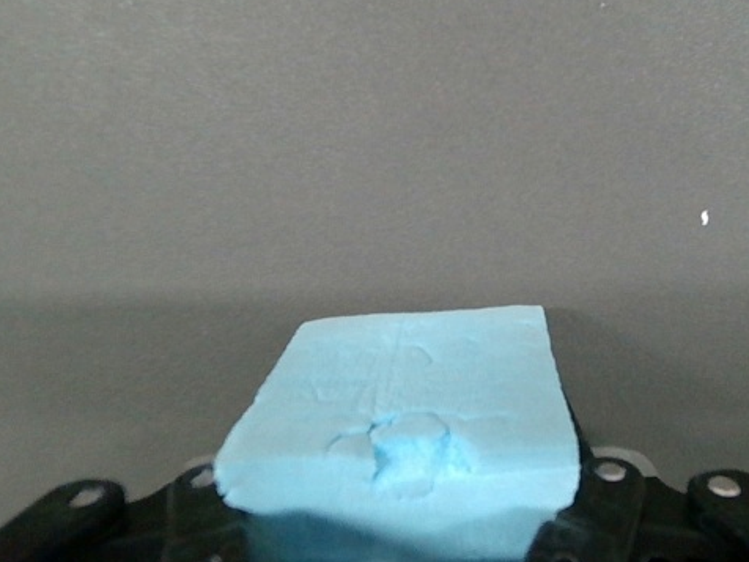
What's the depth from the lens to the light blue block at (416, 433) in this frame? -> 103 mm.
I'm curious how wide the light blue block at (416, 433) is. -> 60 mm.
